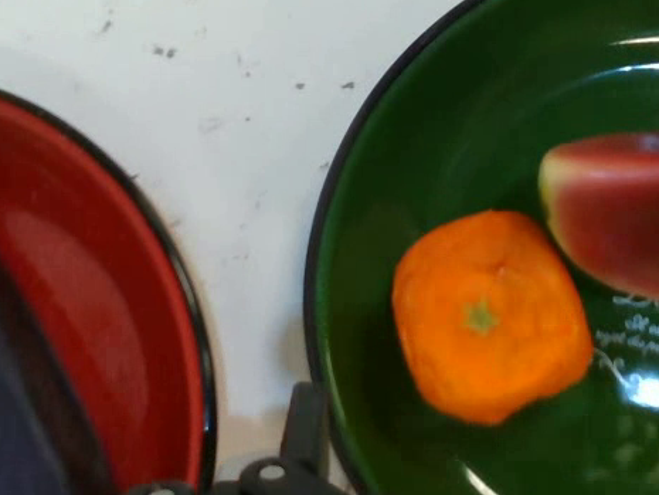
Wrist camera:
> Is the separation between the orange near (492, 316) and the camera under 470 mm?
yes
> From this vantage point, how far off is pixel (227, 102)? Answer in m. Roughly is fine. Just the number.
0.32
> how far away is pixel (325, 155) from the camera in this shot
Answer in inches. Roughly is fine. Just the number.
12
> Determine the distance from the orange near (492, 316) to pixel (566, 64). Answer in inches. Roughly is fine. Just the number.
4
